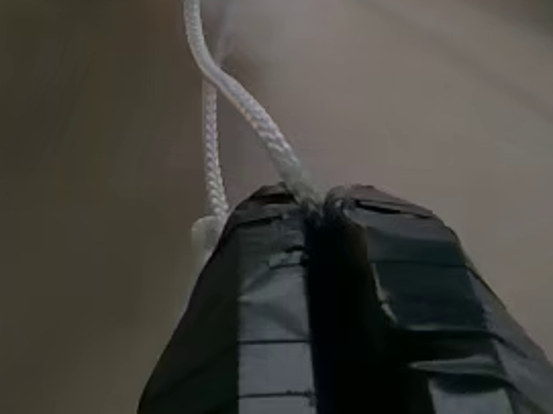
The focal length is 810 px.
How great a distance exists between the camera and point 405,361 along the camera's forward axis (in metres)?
0.065

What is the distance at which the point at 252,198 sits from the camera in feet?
0.307

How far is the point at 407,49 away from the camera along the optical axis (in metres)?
0.267

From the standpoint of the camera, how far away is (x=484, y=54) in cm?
27.3

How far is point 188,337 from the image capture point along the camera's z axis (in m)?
0.069
